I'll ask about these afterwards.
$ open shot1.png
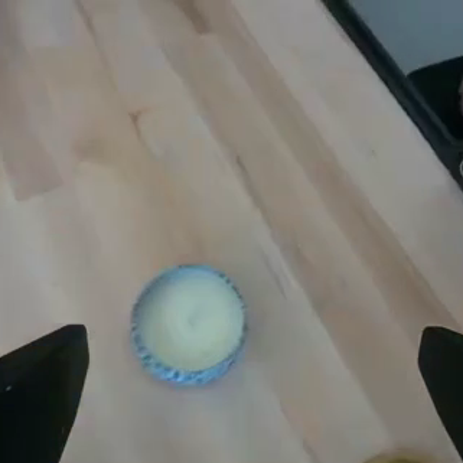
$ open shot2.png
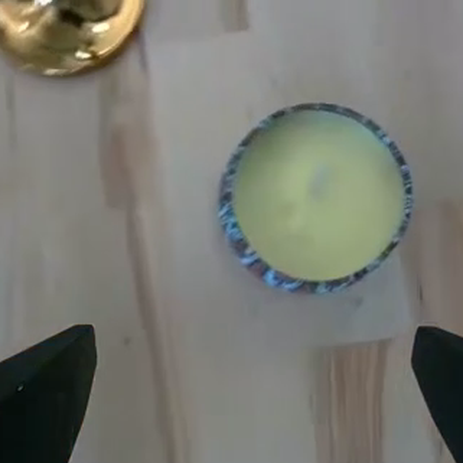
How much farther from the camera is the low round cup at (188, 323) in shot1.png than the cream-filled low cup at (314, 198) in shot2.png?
9.2 centimeters
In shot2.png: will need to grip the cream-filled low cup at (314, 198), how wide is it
6.3 centimeters
